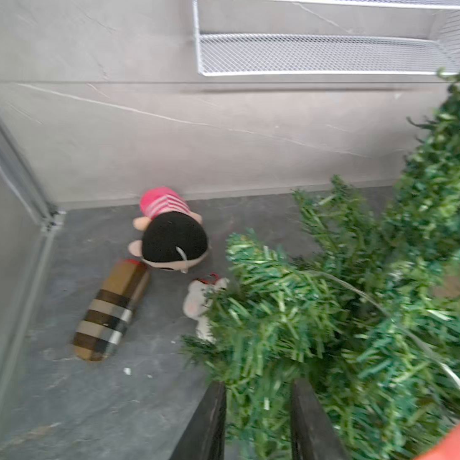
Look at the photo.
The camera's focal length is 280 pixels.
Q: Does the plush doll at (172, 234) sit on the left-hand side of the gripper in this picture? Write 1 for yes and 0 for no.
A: 1
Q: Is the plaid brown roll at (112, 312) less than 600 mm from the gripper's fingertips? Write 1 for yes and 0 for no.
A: 1
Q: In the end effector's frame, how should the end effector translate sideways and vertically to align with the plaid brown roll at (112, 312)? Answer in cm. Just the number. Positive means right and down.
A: (-22.2, 19.7)
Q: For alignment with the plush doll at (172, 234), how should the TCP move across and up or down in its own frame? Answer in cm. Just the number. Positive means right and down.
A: (-14.0, 11.2)
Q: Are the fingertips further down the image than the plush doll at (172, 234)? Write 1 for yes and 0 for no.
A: 1
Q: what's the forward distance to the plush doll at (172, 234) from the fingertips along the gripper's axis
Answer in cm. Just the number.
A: 35.3
